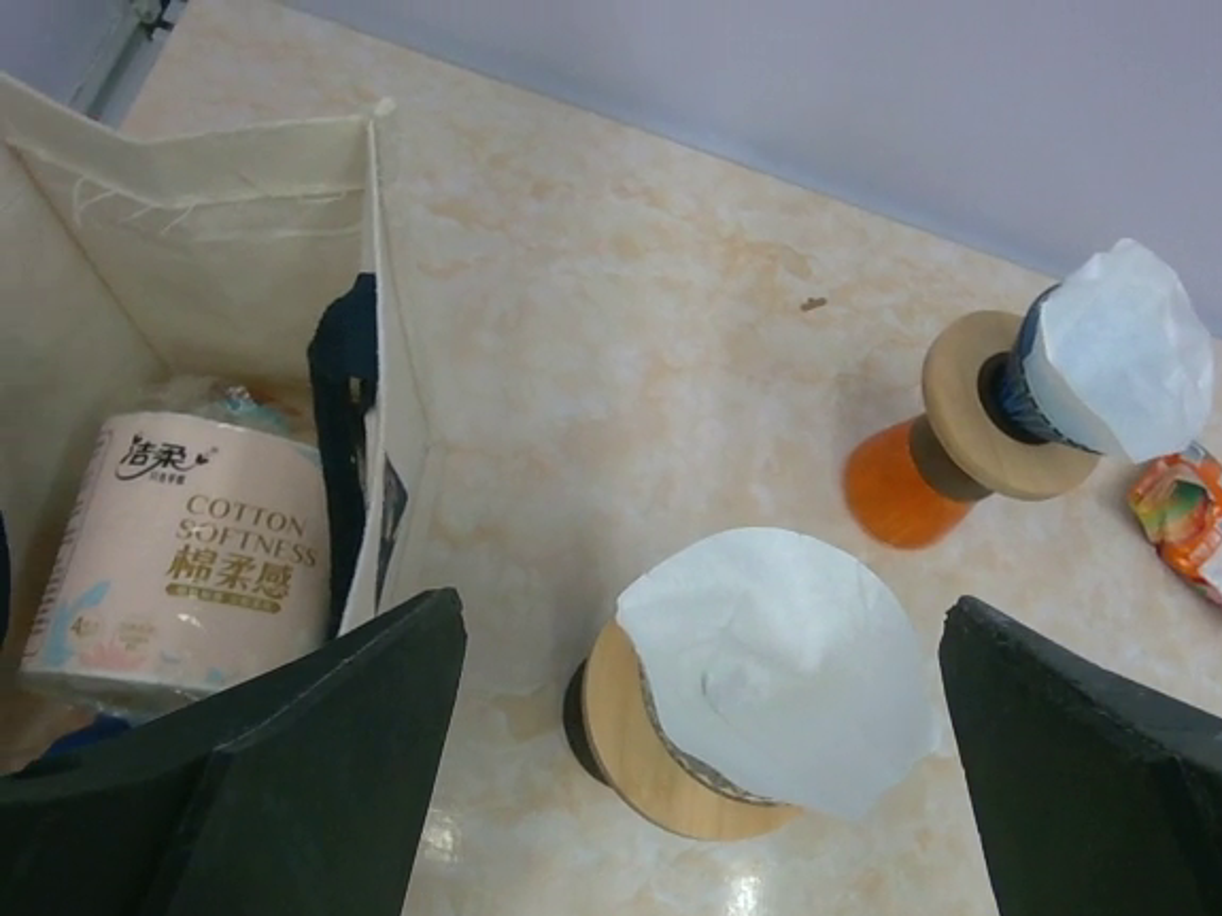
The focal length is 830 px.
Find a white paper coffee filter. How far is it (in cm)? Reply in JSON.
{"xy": [776, 647], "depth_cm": 31.1}
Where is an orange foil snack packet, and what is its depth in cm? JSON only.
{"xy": [1212, 530], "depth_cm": 65.5}
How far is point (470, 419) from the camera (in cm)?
52.5
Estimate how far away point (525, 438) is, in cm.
53.3
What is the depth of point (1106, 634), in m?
0.625
